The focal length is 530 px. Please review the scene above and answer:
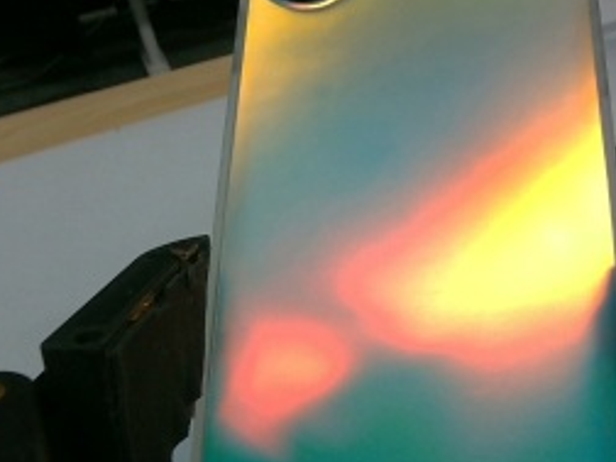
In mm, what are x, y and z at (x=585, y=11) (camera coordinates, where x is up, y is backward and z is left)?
(39, -90, -49)

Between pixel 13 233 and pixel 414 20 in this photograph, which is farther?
pixel 13 233

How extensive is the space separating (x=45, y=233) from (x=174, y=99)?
0.546 feet

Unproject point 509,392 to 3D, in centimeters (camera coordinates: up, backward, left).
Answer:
(-2.5, -7.8, -3.1)

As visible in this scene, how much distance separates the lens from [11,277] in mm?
292

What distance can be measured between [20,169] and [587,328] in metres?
0.36

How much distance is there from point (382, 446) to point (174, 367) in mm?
33

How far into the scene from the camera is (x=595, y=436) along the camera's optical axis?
0.07m

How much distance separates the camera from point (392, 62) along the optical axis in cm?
9.1

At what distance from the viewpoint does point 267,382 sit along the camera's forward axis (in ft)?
0.27

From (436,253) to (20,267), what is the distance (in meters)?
0.27

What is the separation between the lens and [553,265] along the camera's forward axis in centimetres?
8.1

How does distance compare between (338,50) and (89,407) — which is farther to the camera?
(338,50)

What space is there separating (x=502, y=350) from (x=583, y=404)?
1.4cm

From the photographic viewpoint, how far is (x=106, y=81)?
5.643 feet

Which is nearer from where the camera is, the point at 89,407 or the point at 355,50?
the point at 89,407

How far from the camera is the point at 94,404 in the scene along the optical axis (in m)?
0.07

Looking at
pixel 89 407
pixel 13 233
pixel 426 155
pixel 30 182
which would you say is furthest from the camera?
pixel 30 182

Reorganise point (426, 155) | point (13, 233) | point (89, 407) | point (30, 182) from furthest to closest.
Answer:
point (30, 182) → point (13, 233) → point (426, 155) → point (89, 407)

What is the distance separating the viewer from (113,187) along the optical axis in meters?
0.34

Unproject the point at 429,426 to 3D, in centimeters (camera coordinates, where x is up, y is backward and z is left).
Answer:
(-3.0, -7.9, -1.9)

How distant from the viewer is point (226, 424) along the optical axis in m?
0.08
